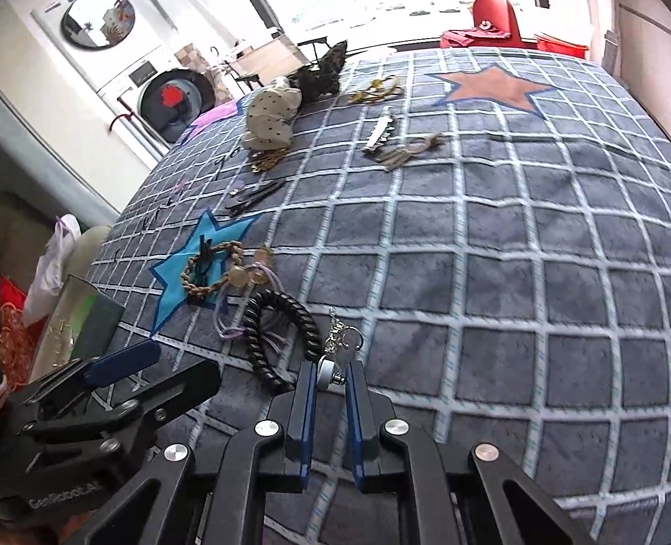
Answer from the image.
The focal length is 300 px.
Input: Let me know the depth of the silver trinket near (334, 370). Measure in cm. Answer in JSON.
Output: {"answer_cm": 12.6}
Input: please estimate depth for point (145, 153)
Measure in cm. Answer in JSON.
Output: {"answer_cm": 107.0}
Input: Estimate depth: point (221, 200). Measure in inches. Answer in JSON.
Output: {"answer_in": 10.7}
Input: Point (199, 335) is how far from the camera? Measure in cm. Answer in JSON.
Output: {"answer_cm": 18.4}
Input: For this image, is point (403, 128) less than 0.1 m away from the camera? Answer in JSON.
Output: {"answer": false}
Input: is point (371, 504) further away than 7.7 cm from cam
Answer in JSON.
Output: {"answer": true}
